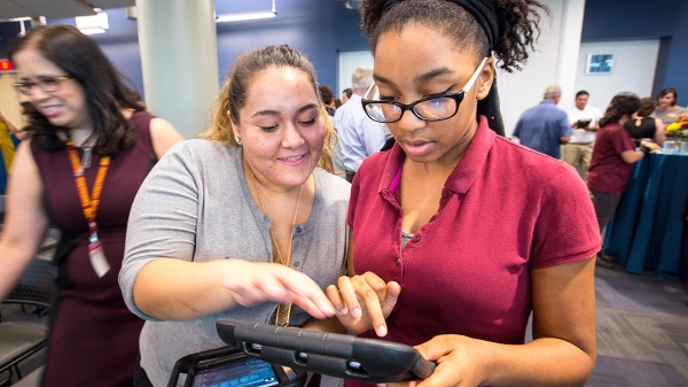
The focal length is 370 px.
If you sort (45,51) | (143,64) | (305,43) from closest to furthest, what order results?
(45,51), (143,64), (305,43)

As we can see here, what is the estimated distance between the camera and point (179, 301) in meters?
0.75

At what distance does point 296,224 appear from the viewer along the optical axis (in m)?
1.07

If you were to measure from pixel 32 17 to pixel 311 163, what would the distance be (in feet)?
21.2

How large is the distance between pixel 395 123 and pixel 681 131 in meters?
4.16

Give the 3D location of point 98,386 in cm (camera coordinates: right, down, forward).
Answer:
(-79, 62, 120)

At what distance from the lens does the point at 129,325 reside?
1.25 metres

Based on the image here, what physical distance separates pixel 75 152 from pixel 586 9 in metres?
7.92

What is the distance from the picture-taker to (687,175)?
3105mm

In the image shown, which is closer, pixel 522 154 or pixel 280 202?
pixel 522 154

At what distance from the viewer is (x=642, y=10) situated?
6242 mm

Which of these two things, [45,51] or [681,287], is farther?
[681,287]

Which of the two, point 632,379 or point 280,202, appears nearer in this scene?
point 280,202

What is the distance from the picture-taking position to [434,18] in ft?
2.14

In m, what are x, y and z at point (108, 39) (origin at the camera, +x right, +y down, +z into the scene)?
(-5.72, -3.73, 9.00)

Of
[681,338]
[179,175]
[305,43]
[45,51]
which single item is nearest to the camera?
[179,175]

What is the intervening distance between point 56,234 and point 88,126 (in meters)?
0.42

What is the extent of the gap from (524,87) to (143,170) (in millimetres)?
5793

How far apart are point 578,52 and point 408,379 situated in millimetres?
7036

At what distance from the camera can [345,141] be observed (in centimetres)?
357

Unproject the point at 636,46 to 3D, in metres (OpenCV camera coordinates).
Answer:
(5.09, -2.55, 6.45)

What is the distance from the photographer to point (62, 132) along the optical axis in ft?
4.27

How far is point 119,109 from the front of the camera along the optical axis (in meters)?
1.36
